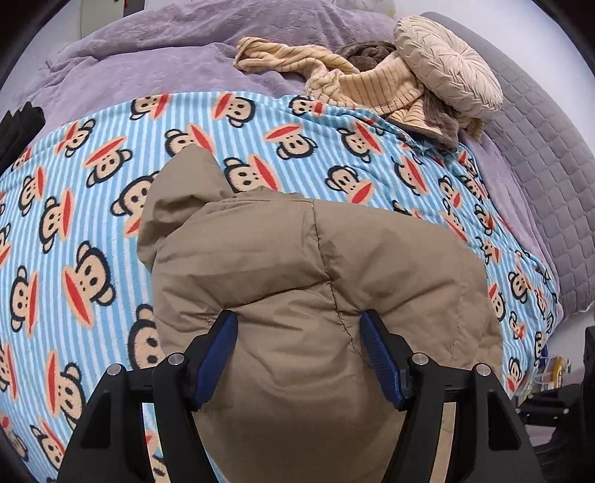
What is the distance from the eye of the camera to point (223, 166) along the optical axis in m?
0.279

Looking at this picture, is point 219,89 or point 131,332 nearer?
point 131,332

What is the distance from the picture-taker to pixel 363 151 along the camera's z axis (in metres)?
0.366

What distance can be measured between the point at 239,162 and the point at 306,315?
24.9 cm

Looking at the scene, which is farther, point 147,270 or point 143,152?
point 143,152

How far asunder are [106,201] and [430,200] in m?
0.493

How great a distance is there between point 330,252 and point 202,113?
0.338 meters

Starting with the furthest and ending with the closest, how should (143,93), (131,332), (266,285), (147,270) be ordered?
(143,93), (147,270), (131,332), (266,285)

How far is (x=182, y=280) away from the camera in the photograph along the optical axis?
0.365 ft

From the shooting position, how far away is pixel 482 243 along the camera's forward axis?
0.347 metres

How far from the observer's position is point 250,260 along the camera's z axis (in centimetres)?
11.4

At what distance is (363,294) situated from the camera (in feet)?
0.400

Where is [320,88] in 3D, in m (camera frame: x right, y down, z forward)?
(0.043, -0.340, 0.380)

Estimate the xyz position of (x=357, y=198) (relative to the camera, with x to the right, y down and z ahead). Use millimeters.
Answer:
(86, -83, 327)

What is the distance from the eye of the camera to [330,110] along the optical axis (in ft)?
1.189

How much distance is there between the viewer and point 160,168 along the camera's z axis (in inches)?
9.47

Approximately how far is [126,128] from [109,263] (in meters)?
0.220
